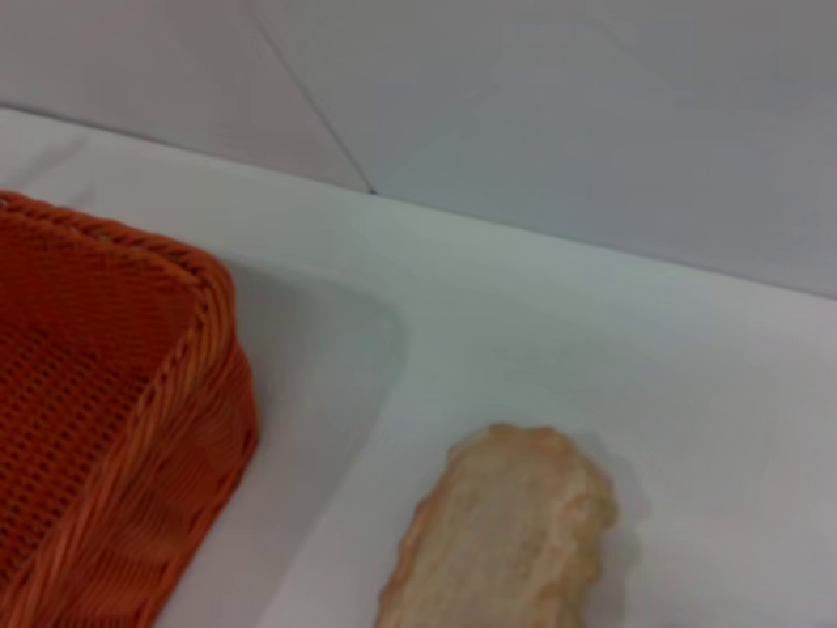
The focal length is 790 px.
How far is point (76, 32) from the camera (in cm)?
43.8
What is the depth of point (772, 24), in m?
0.211
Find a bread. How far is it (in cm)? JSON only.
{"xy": [498, 552], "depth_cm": 25.2}
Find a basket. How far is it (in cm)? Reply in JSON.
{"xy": [106, 421], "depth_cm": 37.8}
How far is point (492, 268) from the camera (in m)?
0.358
